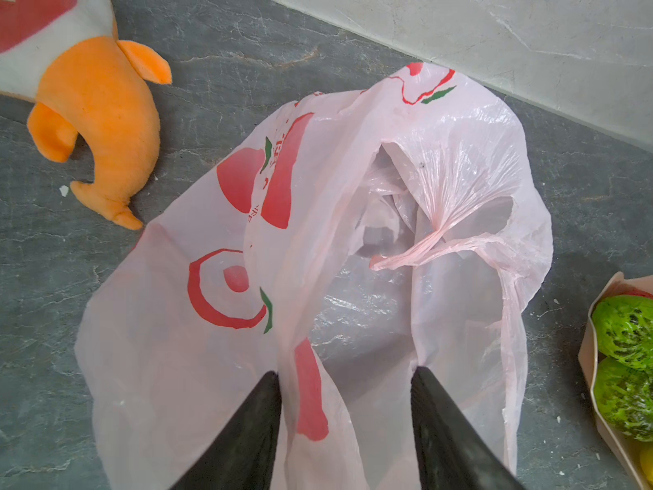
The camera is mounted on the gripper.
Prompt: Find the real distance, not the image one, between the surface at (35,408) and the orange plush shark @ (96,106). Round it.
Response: 22 cm

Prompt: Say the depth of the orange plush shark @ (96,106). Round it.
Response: 23 cm

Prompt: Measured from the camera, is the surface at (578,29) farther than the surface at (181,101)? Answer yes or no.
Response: yes

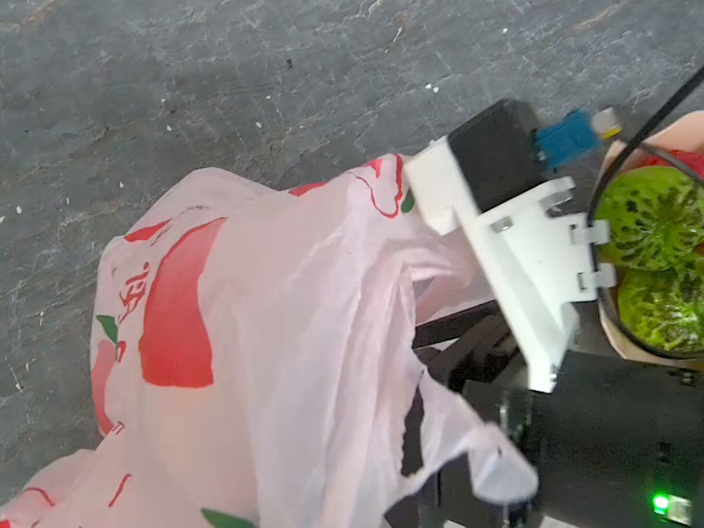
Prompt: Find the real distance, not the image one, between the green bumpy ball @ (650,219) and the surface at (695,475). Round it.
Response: 25 cm

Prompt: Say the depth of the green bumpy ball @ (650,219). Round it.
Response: 36 cm

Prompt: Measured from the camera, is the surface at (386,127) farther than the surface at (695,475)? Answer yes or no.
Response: yes

